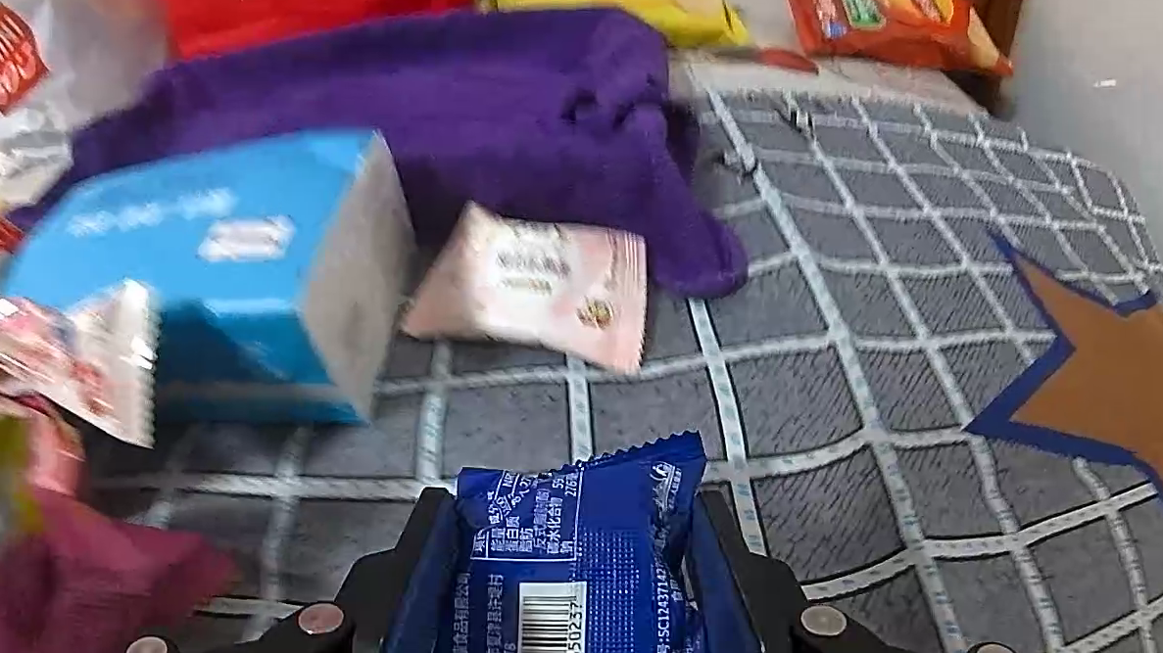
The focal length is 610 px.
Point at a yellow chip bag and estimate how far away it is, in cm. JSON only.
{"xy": [683, 1], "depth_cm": 36.6}
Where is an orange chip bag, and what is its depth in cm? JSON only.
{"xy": [884, 15], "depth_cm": 36.9}
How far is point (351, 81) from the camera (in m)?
0.345
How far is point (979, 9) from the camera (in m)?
0.408
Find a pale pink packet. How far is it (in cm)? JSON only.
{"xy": [568, 289], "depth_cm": 19.0}
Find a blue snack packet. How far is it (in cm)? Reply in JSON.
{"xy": [573, 629], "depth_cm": 9.8}
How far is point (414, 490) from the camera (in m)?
0.159
